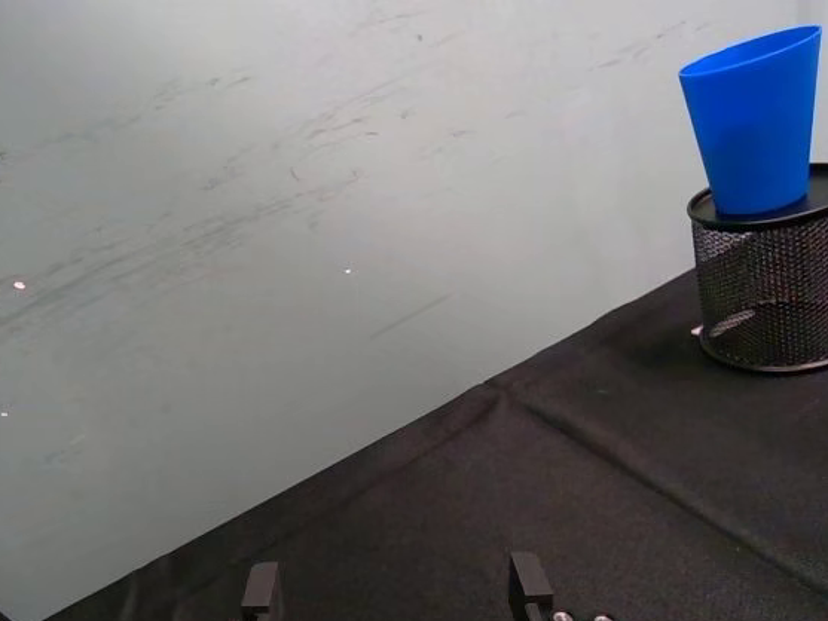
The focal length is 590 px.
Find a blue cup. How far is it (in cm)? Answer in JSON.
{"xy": [751, 89], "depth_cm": 28.6}
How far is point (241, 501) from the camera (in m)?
0.755
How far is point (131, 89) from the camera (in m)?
0.576
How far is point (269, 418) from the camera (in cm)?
73.2
